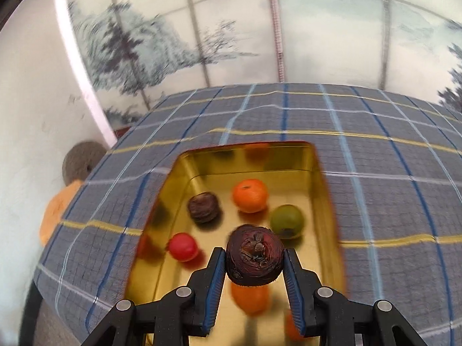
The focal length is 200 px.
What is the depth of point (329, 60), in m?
0.707
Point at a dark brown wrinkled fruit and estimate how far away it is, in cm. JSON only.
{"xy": [254, 251], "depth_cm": 10.9}
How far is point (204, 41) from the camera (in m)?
0.846
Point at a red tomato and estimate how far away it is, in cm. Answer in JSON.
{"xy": [183, 248], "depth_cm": 18.9}
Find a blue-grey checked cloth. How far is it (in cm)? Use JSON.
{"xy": [405, 163], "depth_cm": 26.4}
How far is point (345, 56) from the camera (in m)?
0.668
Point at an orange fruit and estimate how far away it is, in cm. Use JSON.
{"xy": [249, 195], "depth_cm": 21.9}
